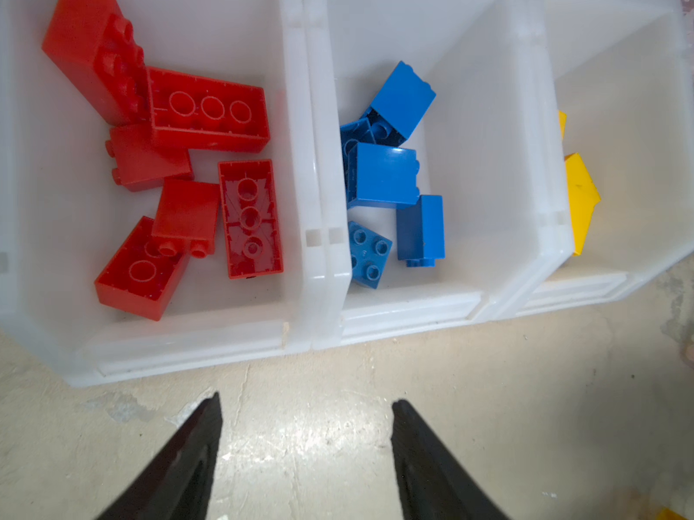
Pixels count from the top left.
> Which side of the white bin at column 60, row 217 would you tap to send it toward the middle of the picture, right or left?
left
> To place a cup beside the yellow lego at column 583, row 193 on the side away from the blue lego at column 421, row 246, should it go right or left of the yellow lego at column 583, row 193 in the image?
right
> Suppose the frame were flipped horizontally; would the yellow lego at column 583, row 193 then be leftward of the blue brick at column 384, row 168?
yes
> If a rail moved the gripper sideways until it reached the blue lego at column 421, row 246, would it carry the gripper right or left in the camera image?
right
> Does dragging the white bin at column 60, row 217 leftward take it away from the middle of the image?
yes
